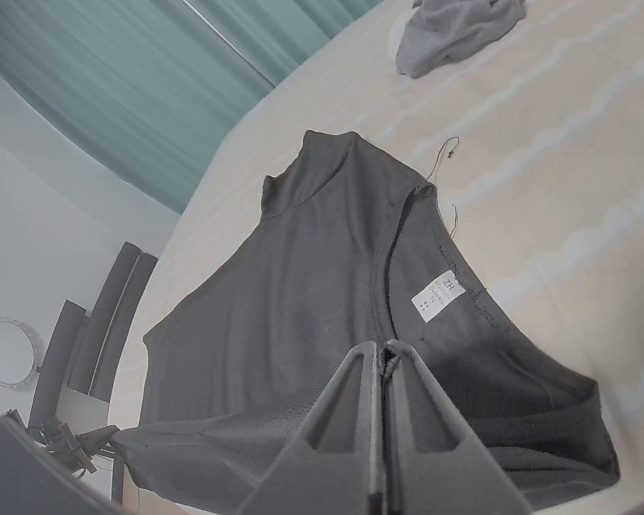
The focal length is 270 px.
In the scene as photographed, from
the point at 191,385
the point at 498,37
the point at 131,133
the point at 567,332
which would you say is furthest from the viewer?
the point at 131,133

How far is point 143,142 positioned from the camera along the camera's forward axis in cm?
189.0

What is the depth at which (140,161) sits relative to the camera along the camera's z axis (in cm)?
205.3

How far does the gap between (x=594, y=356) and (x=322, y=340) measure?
0.569ft

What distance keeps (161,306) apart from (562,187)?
72.7cm

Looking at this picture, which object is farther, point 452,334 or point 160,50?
point 160,50

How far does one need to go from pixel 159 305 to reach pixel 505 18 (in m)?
0.85

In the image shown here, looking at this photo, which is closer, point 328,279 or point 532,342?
point 532,342

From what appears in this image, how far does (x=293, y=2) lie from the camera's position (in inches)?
38.64

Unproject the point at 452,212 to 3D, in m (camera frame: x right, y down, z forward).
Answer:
(0.092, -0.030, 0.176)

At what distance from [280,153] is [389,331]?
1.445 ft

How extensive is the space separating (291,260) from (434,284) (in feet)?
0.53

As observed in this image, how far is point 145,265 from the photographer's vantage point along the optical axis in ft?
7.19

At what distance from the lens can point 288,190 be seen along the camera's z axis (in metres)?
0.36

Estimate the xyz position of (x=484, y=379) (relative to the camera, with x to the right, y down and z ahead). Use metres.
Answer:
(0.077, 0.064, 0.118)

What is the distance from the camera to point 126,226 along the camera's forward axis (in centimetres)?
217.2

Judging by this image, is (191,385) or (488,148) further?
(191,385)

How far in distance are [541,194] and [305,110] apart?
21.65 inches

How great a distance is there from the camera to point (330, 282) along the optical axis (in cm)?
23.2

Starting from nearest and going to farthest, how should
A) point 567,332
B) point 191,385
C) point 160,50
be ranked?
1. point 567,332
2. point 191,385
3. point 160,50

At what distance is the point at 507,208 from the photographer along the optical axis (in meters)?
0.14

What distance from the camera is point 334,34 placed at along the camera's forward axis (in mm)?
1100

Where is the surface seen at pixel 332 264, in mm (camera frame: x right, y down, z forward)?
(9, 6, 241)
